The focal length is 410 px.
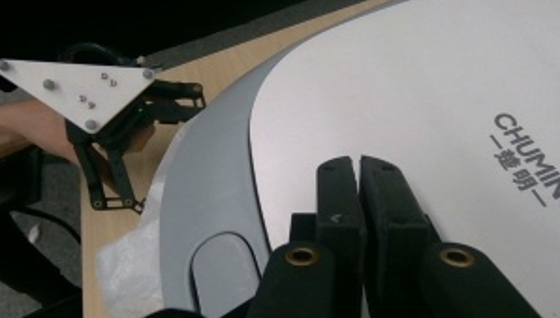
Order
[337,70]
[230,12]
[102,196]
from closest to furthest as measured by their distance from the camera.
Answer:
[337,70] → [102,196] → [230,12]

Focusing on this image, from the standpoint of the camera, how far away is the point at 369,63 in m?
0.151

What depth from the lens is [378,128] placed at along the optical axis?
127 mm

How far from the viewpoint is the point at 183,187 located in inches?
5.67

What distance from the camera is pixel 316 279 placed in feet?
0.212

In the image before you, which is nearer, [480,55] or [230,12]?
[480,55]

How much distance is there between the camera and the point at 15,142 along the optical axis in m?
0.408

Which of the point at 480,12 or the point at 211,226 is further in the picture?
the point at 480,12

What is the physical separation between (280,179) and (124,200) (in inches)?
10.12

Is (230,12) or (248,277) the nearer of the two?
(248,277)

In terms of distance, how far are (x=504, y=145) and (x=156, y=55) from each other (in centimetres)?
146.7

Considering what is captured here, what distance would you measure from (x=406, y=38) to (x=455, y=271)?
114 mm

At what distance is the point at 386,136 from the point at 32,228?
1.398 meters

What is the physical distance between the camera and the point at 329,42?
0.161 meters

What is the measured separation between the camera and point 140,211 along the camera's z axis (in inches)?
14.29

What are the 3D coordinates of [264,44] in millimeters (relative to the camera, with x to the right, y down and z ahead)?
(-20, -149, 533)

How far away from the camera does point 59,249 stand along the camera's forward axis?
1.221m

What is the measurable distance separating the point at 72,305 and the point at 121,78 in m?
0.388

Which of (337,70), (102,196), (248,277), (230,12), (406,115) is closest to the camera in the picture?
(248,277)

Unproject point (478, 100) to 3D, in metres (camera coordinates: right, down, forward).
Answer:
(0.066, -0.019, 0.130)

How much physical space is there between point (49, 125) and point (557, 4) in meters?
0.382

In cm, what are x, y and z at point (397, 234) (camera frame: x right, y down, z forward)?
(2.1, 1.3, 7.2)

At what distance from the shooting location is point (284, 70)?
15.9 centimetres
